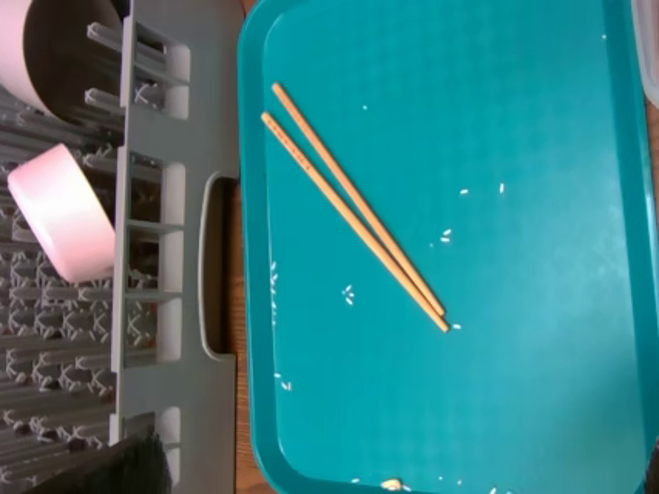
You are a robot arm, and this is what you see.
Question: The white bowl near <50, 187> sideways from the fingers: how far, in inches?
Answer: left 10.7 in

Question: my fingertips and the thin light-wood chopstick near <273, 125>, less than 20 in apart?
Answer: yes

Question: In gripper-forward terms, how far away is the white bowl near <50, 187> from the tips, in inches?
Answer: 11.8 in

